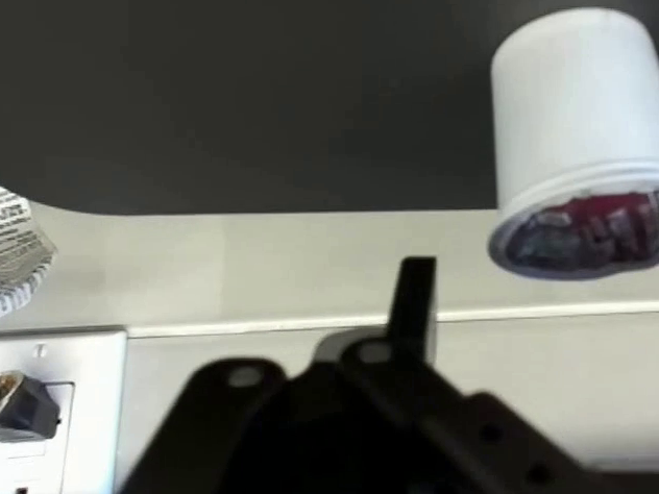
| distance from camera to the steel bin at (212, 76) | 7 inches |
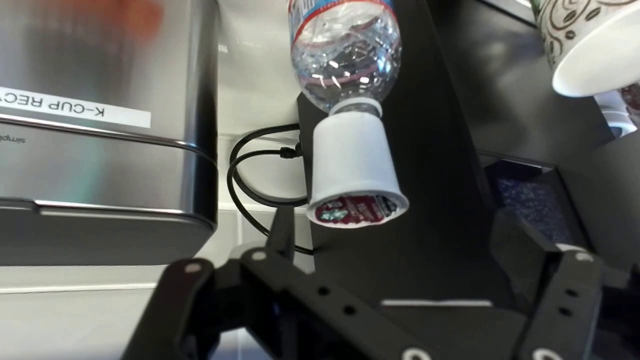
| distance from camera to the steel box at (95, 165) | 8 inches |
